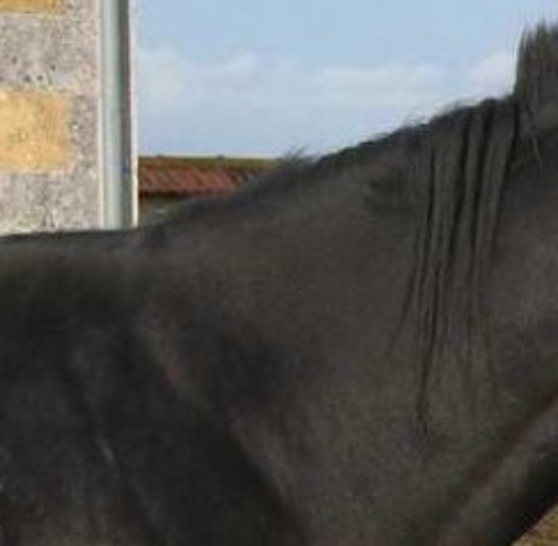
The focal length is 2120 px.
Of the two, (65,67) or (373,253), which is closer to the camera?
(373,253)

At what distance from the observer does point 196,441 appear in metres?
3.36

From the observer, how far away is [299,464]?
3.40 meters

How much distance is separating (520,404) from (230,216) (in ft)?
1.95

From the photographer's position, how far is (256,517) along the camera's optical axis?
10.9ft

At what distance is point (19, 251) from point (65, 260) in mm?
82

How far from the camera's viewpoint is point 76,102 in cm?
909

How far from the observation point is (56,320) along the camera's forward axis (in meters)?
3.46

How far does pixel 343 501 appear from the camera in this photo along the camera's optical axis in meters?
3.40

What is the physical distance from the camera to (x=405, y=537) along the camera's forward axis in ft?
11.2

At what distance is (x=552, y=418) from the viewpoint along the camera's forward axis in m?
3.45

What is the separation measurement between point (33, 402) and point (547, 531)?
512 inches

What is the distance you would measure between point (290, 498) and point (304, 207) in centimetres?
52

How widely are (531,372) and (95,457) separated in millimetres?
724

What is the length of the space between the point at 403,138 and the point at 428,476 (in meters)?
0.60

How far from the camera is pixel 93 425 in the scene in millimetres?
3329

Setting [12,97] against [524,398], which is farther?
[12,97]

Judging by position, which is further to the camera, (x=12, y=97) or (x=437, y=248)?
(x=12, y=97)

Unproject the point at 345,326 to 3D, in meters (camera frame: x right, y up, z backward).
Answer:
(0.11, -0.09, -3.50)

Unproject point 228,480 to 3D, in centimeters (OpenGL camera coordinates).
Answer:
(-8, -33, -334)

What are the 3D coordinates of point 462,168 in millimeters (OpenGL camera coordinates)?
(308, 175, -3567)
